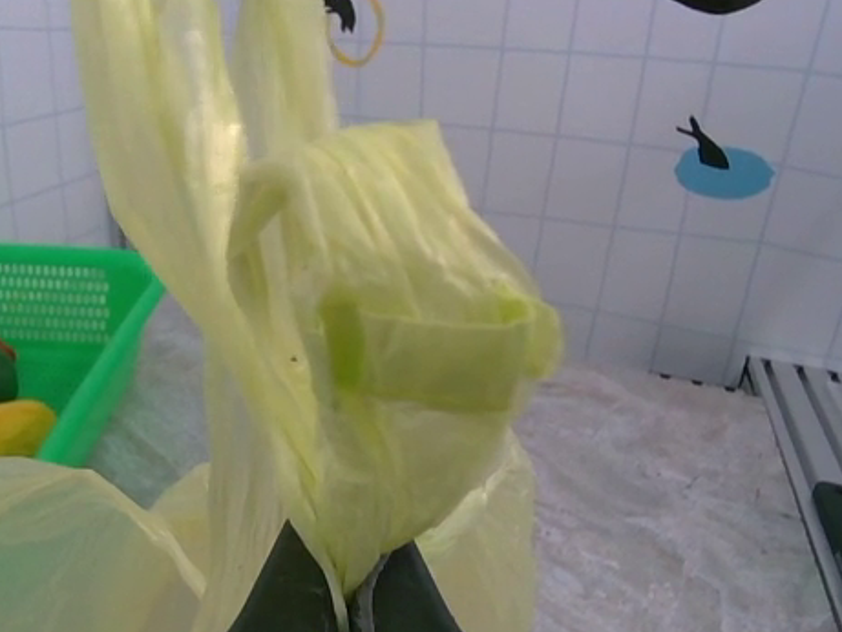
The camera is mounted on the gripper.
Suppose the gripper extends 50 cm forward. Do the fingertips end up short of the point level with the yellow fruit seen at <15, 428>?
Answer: No.
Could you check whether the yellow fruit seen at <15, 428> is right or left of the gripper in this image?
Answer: Left.
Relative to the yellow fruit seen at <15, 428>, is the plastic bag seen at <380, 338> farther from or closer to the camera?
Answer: Closer.
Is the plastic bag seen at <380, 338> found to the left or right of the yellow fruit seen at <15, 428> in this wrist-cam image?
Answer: Right.
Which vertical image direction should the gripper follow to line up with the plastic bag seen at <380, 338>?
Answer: Up.
